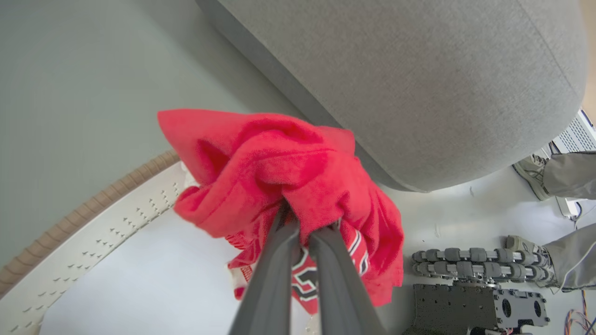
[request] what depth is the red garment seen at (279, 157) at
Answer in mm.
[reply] about 91 mm
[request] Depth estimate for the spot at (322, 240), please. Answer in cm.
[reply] about 8.3 cm
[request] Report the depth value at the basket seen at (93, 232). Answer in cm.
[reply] about 15.6 cm
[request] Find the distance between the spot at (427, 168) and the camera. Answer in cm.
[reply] about 31.4 cm
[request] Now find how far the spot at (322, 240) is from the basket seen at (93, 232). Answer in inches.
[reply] about 6.7 in
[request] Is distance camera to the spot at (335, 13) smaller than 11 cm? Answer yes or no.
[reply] no
